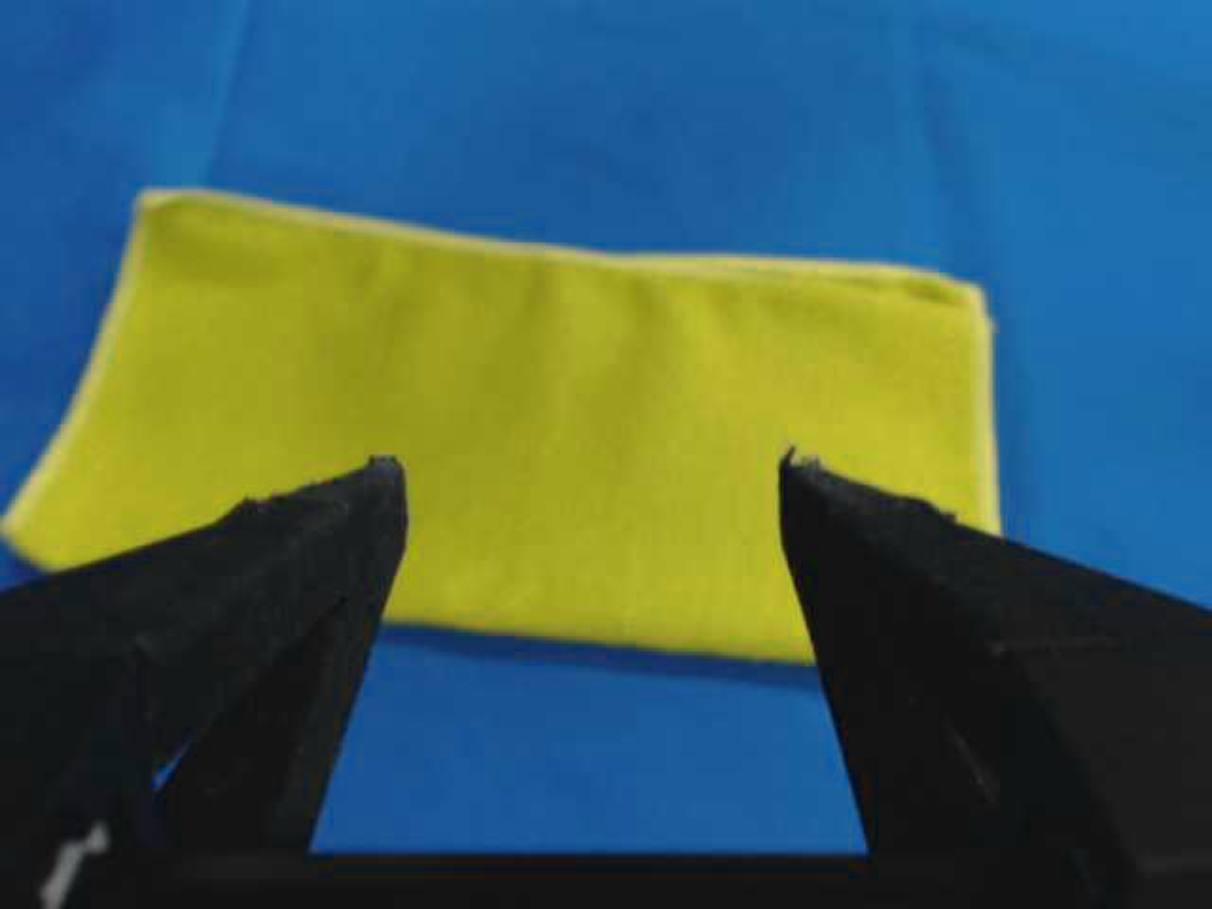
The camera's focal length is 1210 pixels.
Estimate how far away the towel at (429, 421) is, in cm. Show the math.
True size ≈ 28.3 cm
Edge pixels: (80, 384), (997, 483)
Size in the image = √((997 − 80)² + (483 − 384)²) = 922 px
Distance from the camera = focal length × true size / size in the image = 1210 × 28.3 / 922 = 37.1 cm
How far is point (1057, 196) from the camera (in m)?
0.403
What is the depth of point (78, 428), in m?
0.368
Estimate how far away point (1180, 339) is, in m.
0.379
